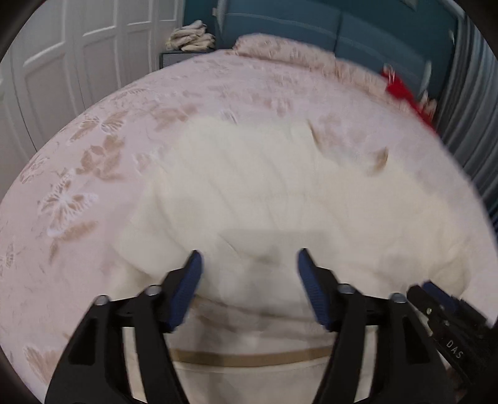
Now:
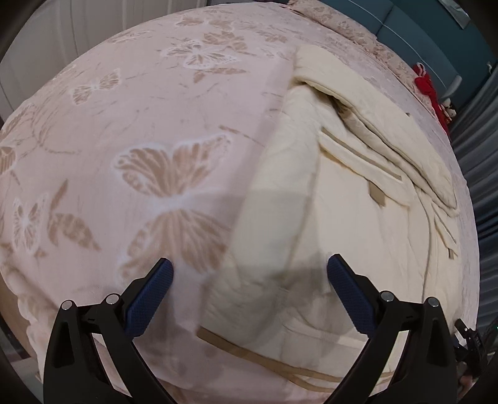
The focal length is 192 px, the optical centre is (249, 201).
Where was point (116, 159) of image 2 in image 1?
out of view
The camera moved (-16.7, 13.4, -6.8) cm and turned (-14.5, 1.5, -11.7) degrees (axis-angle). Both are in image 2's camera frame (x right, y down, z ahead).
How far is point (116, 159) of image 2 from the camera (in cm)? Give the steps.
In image 1: out of view, so can't triangulate
Depth: about 12.5 cm
